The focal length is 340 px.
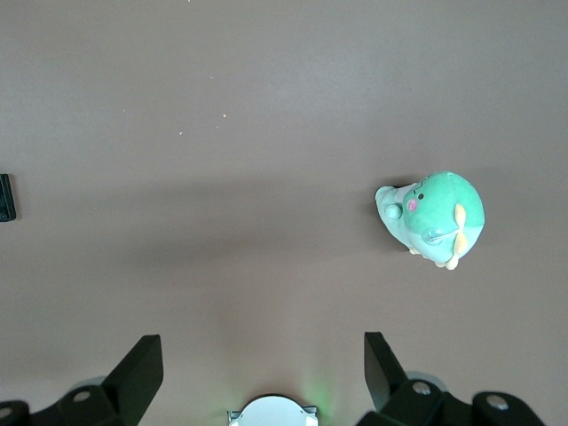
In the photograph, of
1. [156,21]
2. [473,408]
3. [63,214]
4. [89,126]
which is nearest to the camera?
[473,408]

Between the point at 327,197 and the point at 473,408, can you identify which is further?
the point at 327,197

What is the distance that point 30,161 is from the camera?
0.588 meters

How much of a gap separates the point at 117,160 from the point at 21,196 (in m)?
0.189

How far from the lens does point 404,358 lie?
27.33 inches

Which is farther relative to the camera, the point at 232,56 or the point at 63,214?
the point at 63,214

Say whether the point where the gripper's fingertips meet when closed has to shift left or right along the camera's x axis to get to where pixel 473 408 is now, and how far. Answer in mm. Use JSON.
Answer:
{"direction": "right", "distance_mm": 65}

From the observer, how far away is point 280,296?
656 mm

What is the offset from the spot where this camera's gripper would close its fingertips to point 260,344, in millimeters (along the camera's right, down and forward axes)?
(-40, 200, 519)

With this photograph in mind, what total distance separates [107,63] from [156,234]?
29.6 centimetres

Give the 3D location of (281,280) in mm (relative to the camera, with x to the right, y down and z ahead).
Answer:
(-8, 125, 648)

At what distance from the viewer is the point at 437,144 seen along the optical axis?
587 millimetres

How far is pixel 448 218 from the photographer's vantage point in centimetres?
43.4

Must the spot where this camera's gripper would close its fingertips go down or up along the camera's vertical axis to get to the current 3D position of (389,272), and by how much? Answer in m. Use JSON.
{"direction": "down", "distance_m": 0.049}

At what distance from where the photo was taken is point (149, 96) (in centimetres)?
56.4

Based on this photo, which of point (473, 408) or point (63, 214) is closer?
point (473, 408)

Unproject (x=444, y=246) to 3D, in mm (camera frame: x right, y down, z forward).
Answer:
(208, 42, 450)

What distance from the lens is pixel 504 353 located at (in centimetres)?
69.3

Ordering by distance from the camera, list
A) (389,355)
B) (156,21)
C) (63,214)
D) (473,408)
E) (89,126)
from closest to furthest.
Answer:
1. (473,408)
2. (389,355)
3. (156,21)
4. (89,126)
5. (63,214)

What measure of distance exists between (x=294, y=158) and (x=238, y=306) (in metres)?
0.302

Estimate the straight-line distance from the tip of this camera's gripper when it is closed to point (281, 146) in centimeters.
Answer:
45.7

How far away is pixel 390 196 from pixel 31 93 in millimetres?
612

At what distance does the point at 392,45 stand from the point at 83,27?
1.612 ft

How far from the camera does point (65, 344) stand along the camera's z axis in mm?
680

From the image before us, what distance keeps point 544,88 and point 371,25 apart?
12.13 inches

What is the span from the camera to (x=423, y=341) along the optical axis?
0.684 meters

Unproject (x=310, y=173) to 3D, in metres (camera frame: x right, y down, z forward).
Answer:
(0.042, -0.071, 0.598)
